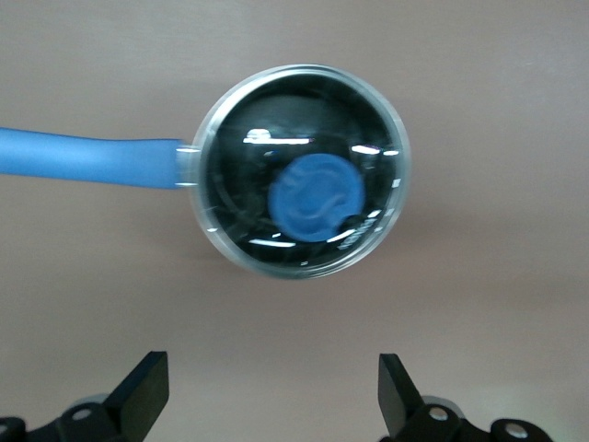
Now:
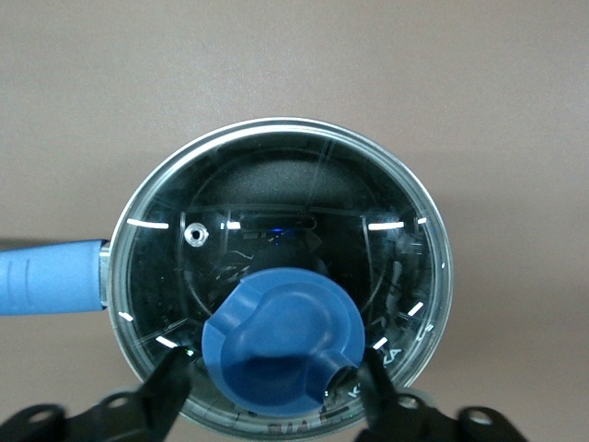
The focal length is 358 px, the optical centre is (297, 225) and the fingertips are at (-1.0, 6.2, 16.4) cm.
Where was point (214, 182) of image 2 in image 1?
[258, 108]
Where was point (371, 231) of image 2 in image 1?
[356, 152]
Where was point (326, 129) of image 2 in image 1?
[334, 73]
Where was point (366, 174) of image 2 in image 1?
[355, 112]
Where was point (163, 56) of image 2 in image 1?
[210, 5]
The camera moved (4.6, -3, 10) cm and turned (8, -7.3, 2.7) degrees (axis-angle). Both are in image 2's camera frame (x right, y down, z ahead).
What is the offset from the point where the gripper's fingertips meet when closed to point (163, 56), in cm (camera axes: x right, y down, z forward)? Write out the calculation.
In image 1: (210, 5)
Lens distortion: small
Without the rotation = (210, 5) rotated by (-8, 7.3, -2.7) degrees = (253, 76)
Parallax in x = 253 − 163 = 90 px
Pixels from centre = 253 − 297 = -44 px
Depth = (focal length × move right − pixels from centre × move ahead) / parallax = (358 × 4.6 − (-44) × 10) / 90 = (1646.8 − (-440)) / 90 = 2086.8 / 90 = 23.2 cm
Right of the camera = (x − centre x) × depth / focal length = (163 − 297) × 23.2 / 358 = -8.7 cm
Down from the camera = (y − centre y) × depth / focal length = (56 − 225) × 23.2 / 358 = -11.0 cm
Offset = (right, down, depth) − fingertips = (-8.7, -11.0, 23.2) − (-1.0, 6.2, 16.4) = (-7.7, -17.2, 6.8) cm
Between the fingers? no
